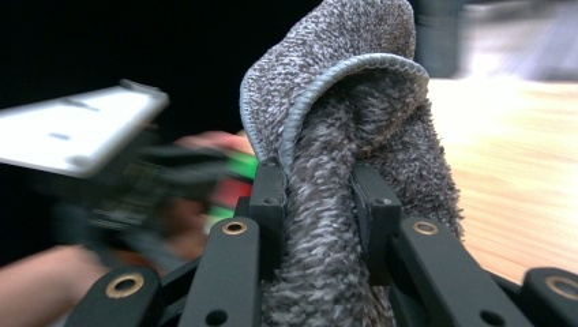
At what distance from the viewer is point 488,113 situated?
15.83 inches

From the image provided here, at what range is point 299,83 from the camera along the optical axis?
9.6 centimetres

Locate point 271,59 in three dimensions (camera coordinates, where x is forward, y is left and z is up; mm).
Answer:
(111, 6, 39)

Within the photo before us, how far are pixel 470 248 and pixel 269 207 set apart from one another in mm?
244

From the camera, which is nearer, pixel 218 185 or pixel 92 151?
pixel 92 151

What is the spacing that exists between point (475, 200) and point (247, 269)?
0.300 m

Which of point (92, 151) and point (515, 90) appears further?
point (515, 90)

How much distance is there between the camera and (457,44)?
171.8 cm

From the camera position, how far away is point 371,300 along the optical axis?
0.251 ft

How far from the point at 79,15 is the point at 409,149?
3.104 feet

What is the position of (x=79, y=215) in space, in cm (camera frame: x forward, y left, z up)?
(15.8, 11.2, -2.8)

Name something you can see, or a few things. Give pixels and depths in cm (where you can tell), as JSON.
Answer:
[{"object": "cloth", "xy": [348, 67], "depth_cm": 9.2}, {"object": "blurred cube", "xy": [239, 166]}]

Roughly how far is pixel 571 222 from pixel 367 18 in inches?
10.48

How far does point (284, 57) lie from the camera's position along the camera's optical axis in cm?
10.5

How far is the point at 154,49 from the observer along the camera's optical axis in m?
0.838

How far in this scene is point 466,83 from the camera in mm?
488

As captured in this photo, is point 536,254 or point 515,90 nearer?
point 536,254

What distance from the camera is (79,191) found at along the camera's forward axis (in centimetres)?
14.0
